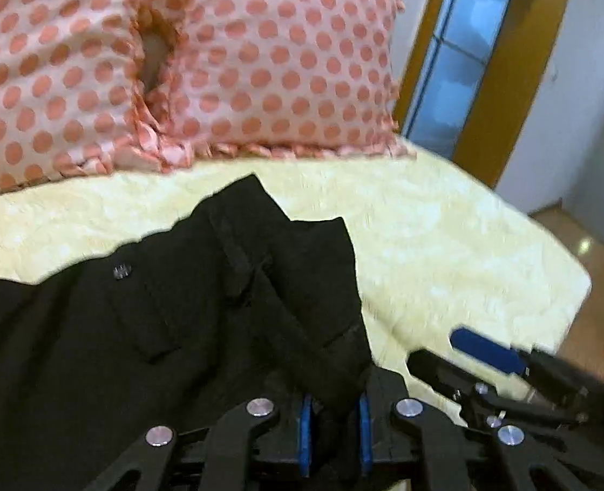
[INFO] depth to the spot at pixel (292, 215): 13.7 inches
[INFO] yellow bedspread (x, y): (446, 245)
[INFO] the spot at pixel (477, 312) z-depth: 10.6 inches
